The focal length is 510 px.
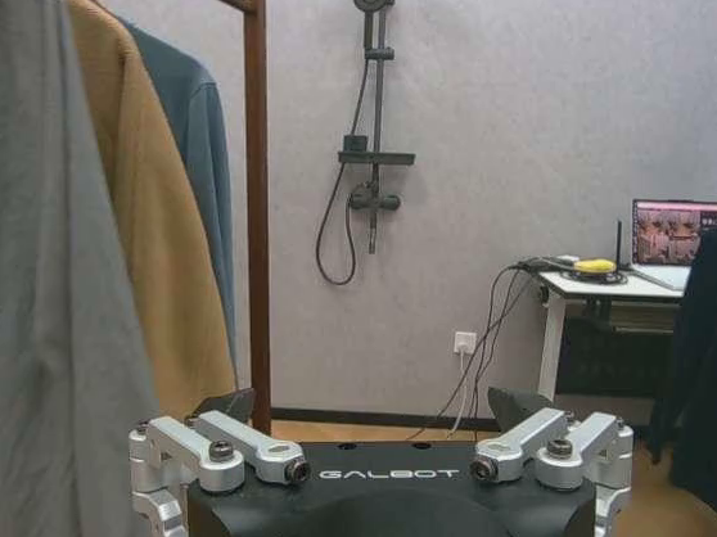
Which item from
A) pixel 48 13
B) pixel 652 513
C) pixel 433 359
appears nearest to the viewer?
pixel 48 13

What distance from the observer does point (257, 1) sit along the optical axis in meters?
1.104

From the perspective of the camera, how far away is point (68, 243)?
1.503 feet

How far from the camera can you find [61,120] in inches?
17.34

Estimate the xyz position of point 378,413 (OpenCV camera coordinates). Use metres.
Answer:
(0.086, 0.624, 2.165)

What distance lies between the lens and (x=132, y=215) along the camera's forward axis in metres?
0.531

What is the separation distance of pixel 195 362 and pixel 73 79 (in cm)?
31.5

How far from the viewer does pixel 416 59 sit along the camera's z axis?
1898mm

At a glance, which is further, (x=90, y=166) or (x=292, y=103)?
(x=292, y=103)

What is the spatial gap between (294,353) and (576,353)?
1.105 meters

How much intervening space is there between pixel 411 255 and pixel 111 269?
163.3cm

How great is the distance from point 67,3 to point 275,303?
1.688 m

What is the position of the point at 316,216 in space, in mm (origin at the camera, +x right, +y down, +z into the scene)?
(-166, -205, 2018)

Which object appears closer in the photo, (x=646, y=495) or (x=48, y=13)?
(x=48, y=13)

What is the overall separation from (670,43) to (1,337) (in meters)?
2.200

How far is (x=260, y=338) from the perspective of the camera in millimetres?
1240

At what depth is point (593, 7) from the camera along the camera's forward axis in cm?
184.3

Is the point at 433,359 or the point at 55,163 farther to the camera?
the point at 433,359

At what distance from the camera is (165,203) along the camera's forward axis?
1.806 ft

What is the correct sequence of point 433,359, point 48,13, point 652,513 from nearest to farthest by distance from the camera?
point 48,13 < point 652,513 < point 433,359

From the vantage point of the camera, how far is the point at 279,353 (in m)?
2.123

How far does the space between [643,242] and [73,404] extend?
1.830 meters

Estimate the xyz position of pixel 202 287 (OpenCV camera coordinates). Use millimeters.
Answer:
(-181, 22, 581)
